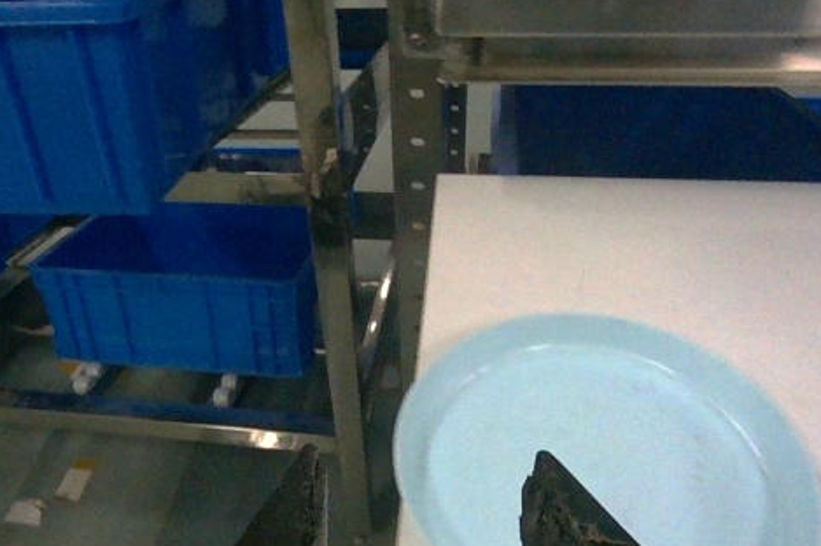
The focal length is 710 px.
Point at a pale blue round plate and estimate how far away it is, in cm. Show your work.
Location: (610, 475)
Edge pixels: (394, 473), (819, 480)
Size in the image = √((819 - 394)² + (480 - 473)²) = 425 px
Real size ≈ 18.7 cm
Depth = focal length · real size / size in the image = 710 · 18.7 / 425 = 31.2 cm
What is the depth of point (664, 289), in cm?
43.8
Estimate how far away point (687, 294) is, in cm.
43.3
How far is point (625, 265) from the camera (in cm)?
46.0
